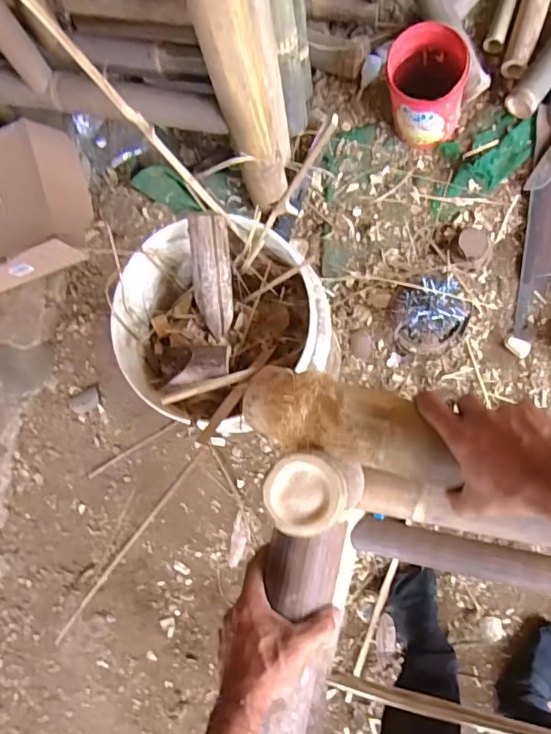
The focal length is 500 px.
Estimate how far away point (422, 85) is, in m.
0.871
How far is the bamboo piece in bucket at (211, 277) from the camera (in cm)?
72.3
